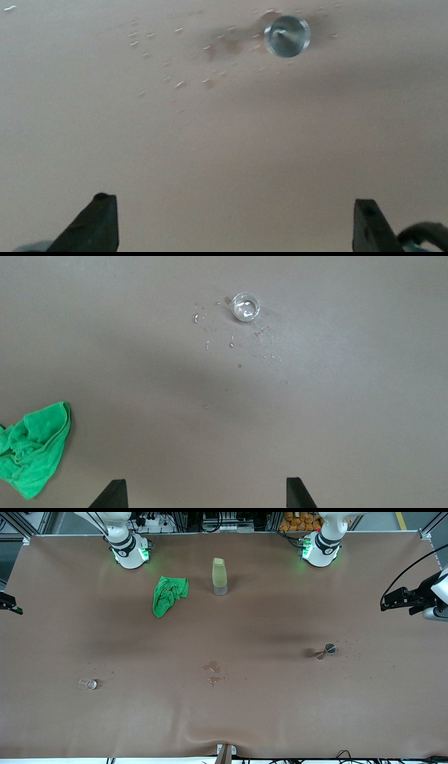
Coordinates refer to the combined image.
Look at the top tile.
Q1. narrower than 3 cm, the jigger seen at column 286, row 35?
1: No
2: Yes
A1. 1

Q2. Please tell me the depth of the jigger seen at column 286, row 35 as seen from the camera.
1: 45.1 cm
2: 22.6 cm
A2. 1

